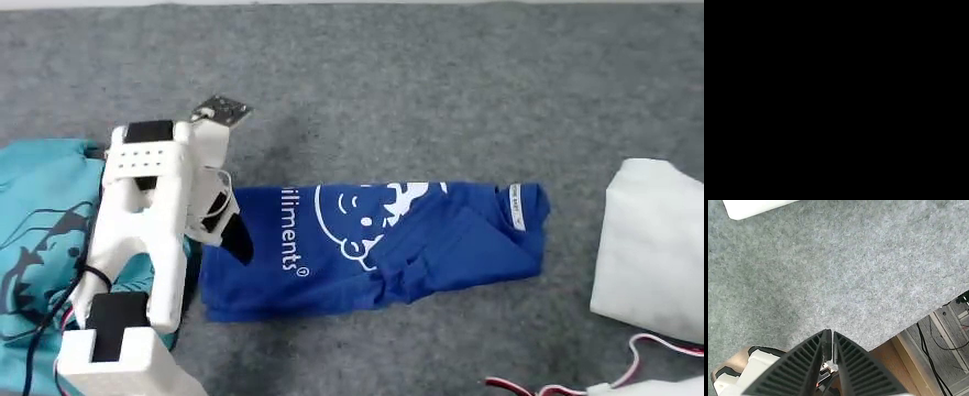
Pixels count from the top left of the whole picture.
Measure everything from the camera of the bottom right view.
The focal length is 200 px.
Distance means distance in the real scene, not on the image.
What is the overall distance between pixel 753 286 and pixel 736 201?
0.276 feet

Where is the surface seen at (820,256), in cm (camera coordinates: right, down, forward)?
(-2.0, -4.4, 22.0)

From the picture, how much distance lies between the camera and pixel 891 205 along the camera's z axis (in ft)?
0.678

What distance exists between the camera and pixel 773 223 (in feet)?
0.685

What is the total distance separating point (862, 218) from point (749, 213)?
106 mm

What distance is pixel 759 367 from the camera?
23.3cm

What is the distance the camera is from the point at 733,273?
0.223m

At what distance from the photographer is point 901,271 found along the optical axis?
0.750 ft

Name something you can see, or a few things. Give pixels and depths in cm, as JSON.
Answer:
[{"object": "white shirt", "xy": [755, 202], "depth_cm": 18.5}]

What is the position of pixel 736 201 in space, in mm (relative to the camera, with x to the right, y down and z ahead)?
(-89, -84, 185)

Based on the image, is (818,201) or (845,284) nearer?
(818,201)

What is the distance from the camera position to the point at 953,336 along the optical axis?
1096mm

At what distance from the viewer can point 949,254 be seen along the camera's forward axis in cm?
22.4

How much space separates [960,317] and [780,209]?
1.114 meters

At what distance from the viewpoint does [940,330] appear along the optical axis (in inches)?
42.74

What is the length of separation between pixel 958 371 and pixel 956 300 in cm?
47.8

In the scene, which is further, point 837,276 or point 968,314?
point 968,314

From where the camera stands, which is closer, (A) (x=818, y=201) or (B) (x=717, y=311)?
(A) (x=818, y=201)
